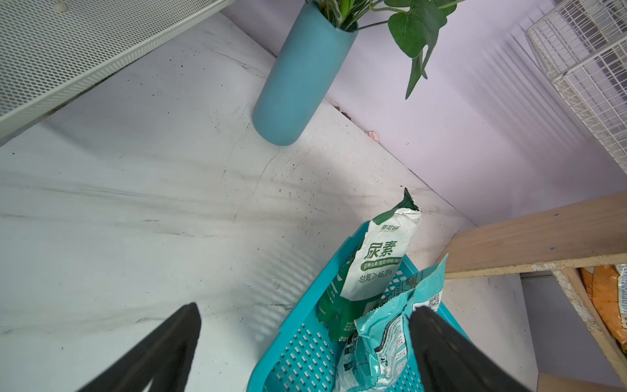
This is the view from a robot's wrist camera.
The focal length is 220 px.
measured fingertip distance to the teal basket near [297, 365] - 266mm
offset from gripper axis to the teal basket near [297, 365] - left 15mm, then down 243mm
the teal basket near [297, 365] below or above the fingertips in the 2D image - below
